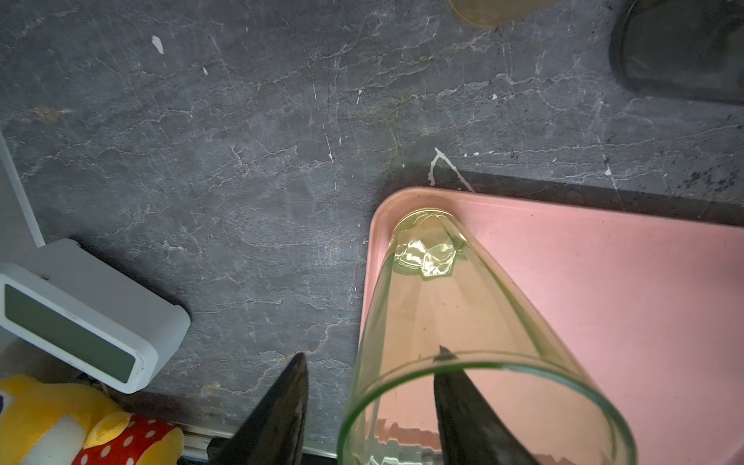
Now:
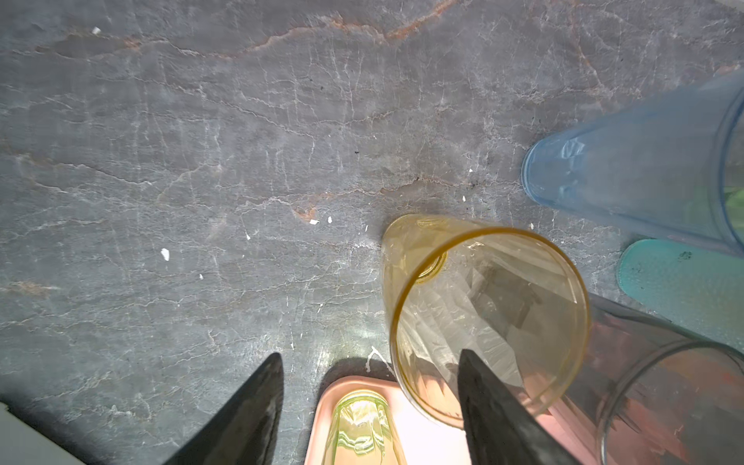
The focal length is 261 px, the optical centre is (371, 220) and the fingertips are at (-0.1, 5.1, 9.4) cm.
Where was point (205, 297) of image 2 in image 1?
[217, 100]
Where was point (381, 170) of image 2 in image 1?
out of view
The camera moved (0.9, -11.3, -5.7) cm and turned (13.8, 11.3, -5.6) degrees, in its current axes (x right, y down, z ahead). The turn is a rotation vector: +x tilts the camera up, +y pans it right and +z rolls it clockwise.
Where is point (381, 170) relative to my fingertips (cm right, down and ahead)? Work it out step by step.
Same point in image 1: out of view, so can't triangulate
Depth ≈ 23.1 cm
Right of the camera ≈ 0.9 cm
Down from the camera ≈ -4.1 cm
Offset = (right, down, depth) - fingertips = (0.9, -4.1, 23.1) - (-0.1, 5.1, 9.4) = (1.0, -9.2, 13.7) cm
Between the fingers? no
